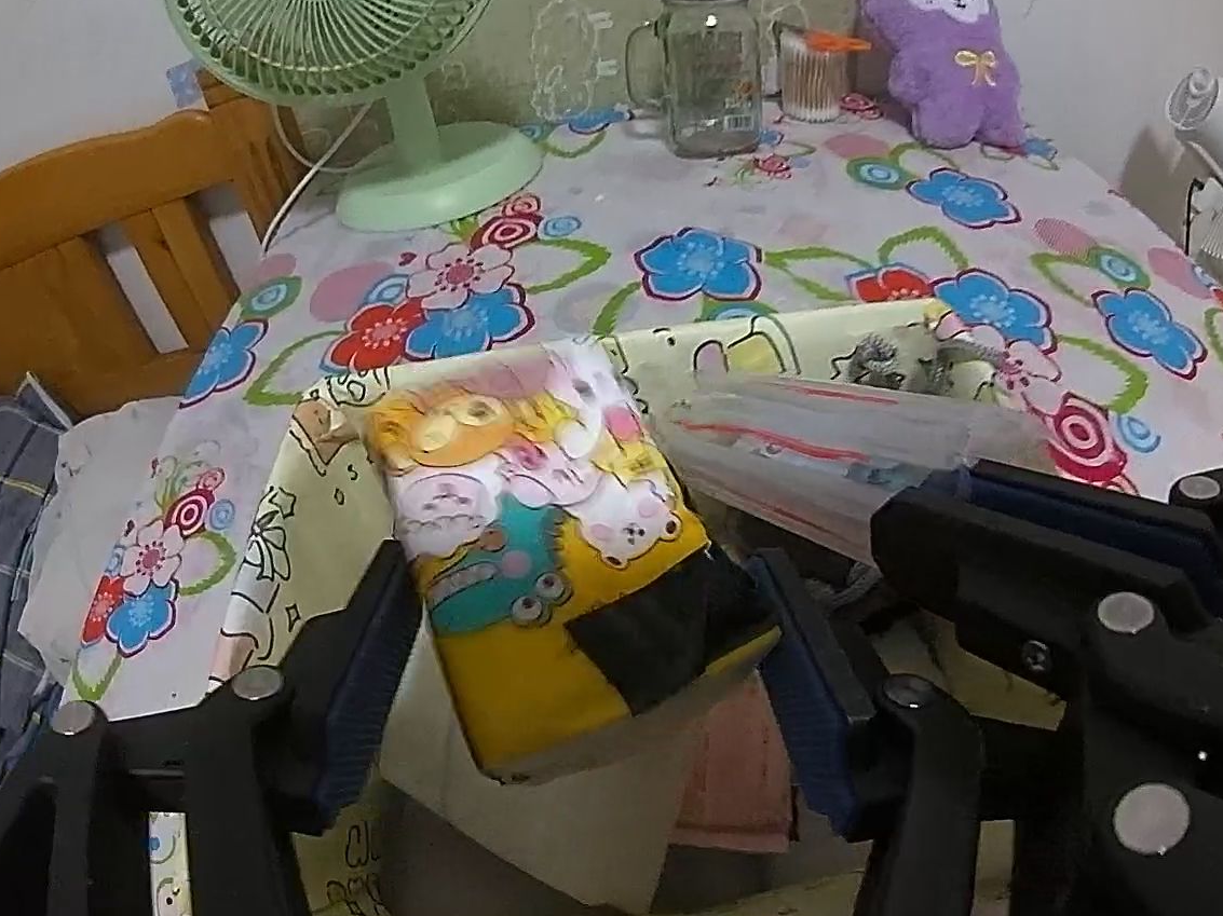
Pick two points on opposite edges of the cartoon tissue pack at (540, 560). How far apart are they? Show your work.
Actual size ≈ 4.6 cm
Edge pixels: (422, 600), (689, 510)
Size in pixels = √((689 - 422)² + (600 - 510)²) = 282 px
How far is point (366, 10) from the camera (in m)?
0.332
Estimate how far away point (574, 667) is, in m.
0.091
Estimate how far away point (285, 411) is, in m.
0.338
